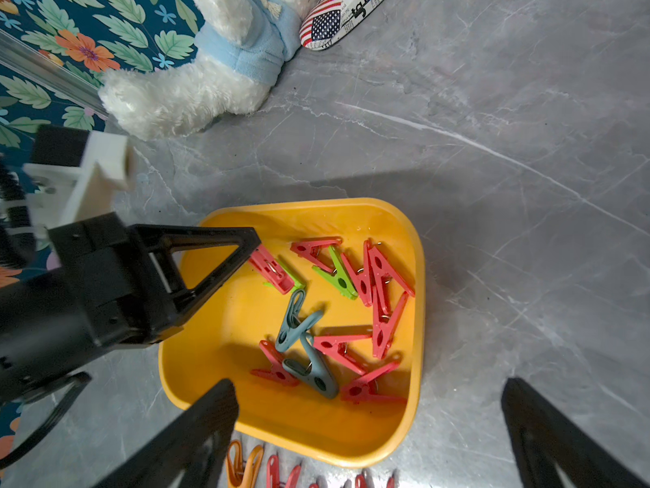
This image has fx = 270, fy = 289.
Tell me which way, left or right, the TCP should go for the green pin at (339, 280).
Left

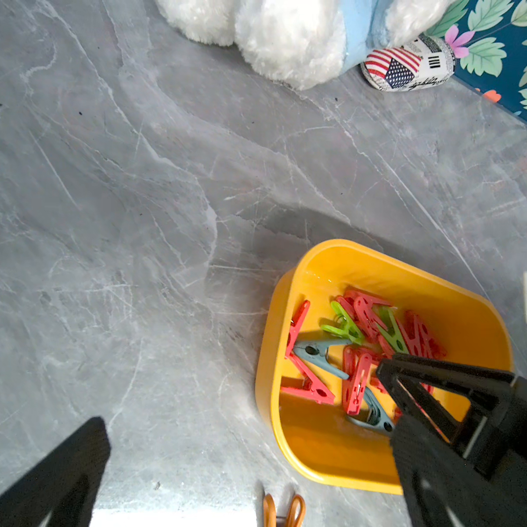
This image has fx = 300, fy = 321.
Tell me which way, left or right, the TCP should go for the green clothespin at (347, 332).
Right

